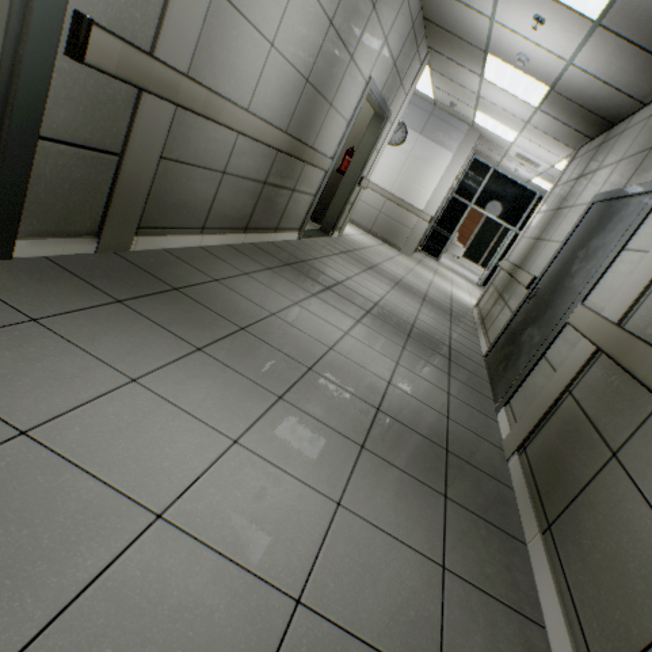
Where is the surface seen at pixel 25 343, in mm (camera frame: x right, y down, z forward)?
(-1162, 79, 1798)

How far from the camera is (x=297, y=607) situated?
126 cm

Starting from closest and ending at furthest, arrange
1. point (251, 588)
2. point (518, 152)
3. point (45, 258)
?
point (251, 588), point (45, 258), point (518, 152)

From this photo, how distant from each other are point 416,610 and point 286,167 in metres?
4.28

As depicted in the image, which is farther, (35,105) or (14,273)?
(14,273)

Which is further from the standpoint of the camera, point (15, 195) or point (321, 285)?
point (321, 285)

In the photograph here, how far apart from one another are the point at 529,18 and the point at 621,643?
215 inches

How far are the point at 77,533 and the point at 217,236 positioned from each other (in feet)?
10.6

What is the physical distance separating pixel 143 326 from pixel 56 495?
3.78ft

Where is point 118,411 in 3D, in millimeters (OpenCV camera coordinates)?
(-770, 329, 1683)

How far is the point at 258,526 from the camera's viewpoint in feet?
4.82

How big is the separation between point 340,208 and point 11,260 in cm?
584

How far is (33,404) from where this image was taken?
154 centimetres

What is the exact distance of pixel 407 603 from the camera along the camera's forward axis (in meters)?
1.43

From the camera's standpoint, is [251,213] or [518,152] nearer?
[251,213]

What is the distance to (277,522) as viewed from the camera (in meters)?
1.52

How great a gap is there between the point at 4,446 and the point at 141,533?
48 centimetres

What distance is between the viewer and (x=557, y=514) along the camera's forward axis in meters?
2.01

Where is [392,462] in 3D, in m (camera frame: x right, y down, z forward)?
(0.35, 0.72, 2.20)

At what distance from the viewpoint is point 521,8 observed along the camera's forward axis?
4508 mm

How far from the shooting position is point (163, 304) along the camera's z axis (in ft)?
8.62

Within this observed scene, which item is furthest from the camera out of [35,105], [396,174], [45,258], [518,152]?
[396,174]

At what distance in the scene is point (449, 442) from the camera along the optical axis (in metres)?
2.72
